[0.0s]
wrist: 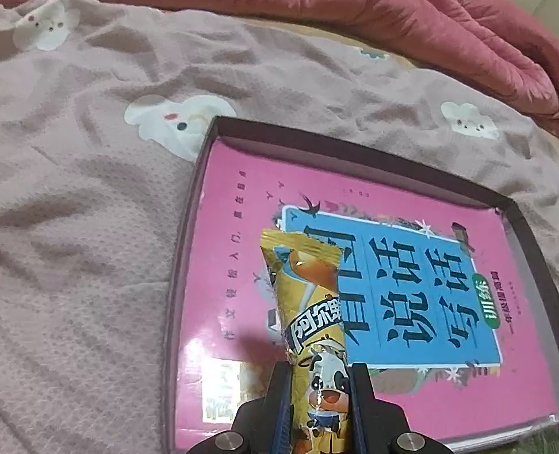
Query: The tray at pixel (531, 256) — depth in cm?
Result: 27.6
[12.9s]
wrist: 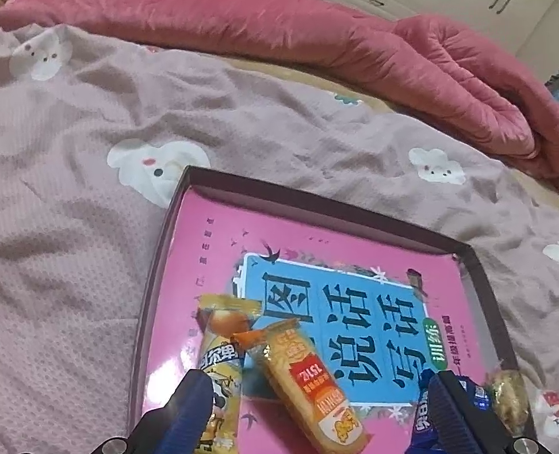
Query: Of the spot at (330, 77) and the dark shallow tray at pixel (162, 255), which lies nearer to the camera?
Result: dark shallow tray at pixel (162, 255)
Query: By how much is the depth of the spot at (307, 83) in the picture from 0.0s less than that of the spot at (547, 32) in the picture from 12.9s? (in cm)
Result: 147.4
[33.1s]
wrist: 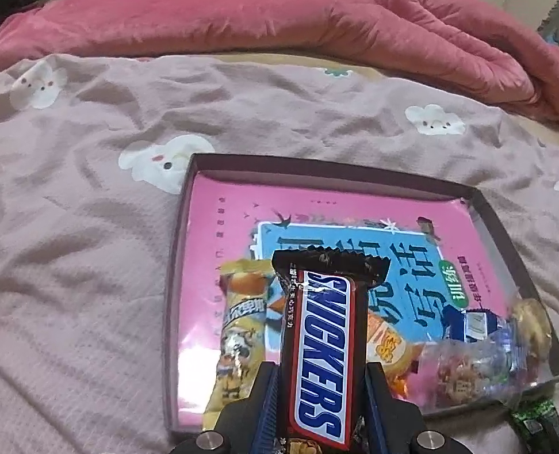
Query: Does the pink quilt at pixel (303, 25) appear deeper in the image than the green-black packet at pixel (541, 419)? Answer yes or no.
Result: Yes.
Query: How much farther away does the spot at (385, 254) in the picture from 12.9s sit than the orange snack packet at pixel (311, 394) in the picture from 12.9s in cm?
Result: 15.2
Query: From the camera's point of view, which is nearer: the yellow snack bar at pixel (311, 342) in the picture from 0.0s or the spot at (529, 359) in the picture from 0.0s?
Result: yellow snack bar at pixel (311, 342) in the picture from 0.0s
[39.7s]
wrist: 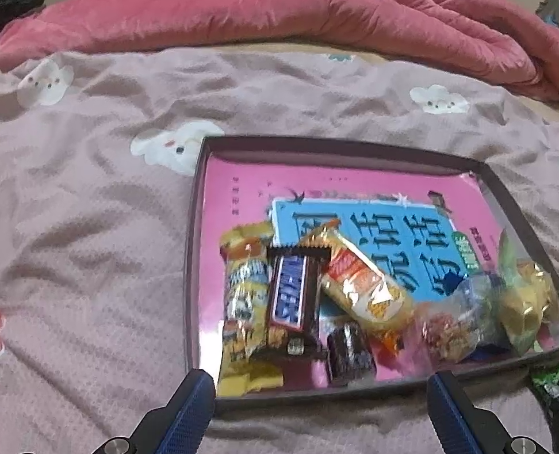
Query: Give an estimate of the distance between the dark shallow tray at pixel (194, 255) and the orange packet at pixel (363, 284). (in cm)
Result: 11.1
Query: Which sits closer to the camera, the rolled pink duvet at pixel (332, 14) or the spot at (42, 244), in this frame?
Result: spot at (42, 244)
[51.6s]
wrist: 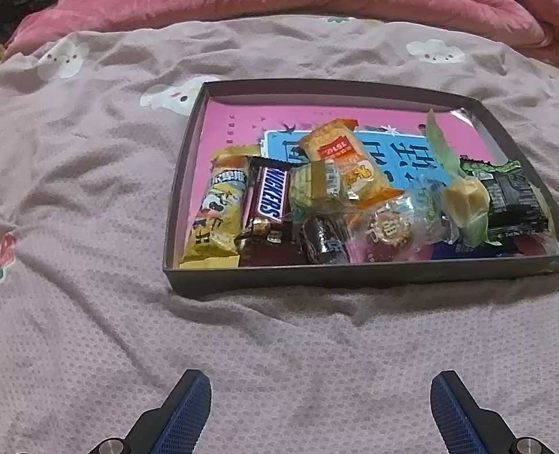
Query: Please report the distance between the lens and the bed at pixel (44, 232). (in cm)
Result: 23.6
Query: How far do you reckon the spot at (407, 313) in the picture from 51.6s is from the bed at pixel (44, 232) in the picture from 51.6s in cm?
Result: 27.1
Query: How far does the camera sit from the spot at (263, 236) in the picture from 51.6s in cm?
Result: 21.8
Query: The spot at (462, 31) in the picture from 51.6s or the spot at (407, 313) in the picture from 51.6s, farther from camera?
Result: spot at (462, 31) in the picture from 51.6s
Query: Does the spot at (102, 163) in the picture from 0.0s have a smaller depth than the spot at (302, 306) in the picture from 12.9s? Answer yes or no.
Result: Yes.
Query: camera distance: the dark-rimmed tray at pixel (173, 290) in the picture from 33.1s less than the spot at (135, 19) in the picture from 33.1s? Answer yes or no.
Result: Yes.
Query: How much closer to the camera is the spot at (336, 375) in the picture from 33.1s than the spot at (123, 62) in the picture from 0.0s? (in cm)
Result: 20.8
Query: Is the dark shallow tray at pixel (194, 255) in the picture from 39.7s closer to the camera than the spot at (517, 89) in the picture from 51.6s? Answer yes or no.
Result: Yes.
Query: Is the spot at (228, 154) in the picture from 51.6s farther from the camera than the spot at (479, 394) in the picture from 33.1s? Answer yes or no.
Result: Yes.
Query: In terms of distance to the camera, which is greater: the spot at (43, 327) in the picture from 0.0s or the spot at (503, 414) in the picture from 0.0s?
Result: spot at (503, 414) in the picture from 0.0s
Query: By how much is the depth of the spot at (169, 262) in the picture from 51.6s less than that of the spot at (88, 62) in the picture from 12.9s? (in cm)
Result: 16.1
